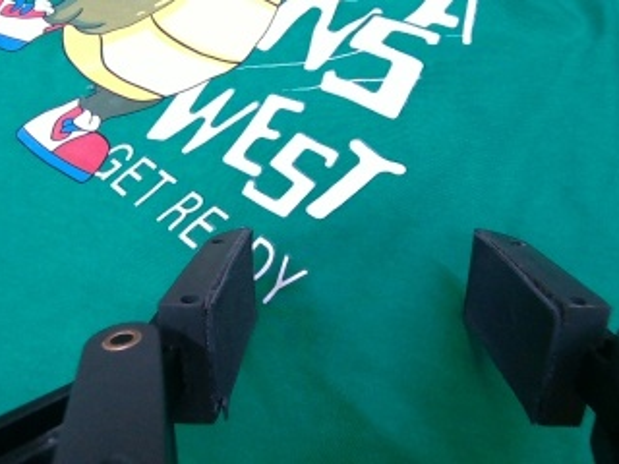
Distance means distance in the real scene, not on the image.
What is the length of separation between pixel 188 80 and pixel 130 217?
0.174ft

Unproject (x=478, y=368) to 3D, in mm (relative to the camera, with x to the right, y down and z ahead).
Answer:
(36, 29, 89)

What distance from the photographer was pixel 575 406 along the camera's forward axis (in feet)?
0.216

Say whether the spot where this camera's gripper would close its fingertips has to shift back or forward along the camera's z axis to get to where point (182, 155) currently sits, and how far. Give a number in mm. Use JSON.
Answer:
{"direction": "forward", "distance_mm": 20}

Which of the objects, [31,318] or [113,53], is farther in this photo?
[113,53]

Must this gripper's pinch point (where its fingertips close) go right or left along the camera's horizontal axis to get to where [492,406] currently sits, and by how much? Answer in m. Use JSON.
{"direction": "right", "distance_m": 0.025}

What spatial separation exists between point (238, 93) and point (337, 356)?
94mm

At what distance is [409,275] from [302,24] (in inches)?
4.07

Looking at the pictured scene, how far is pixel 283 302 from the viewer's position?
0.096 meters

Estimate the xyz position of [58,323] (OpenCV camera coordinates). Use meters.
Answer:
(-0.057, 0.021, 0.098)

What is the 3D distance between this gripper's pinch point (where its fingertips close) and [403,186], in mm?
22

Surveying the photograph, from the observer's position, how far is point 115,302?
0.098 m

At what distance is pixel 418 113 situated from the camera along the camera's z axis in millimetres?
134

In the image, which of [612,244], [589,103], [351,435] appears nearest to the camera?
[351,435]

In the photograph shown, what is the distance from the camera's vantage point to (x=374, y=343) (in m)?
0.091

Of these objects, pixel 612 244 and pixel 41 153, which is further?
pixel 41 153

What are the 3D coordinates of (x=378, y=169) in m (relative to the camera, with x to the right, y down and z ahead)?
(0.021, -0.019, 0.126)

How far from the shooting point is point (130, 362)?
0.188 feet

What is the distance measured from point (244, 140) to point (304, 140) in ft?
0.062

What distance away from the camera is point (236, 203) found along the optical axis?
0.121 meters

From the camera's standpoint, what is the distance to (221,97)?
14.1cm

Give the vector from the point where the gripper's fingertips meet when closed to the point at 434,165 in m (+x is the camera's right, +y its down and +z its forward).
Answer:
(0.025, -0.027, 0.013)

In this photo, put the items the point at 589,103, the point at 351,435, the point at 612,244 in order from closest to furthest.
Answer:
1. the point at 351,435
2. the point at 612,244
3. the point at 589,103

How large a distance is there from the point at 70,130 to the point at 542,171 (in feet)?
0.485

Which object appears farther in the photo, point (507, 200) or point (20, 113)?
point (20, 113)

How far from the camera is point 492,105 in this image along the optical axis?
0.437 feet

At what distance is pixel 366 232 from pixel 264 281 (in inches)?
1.07
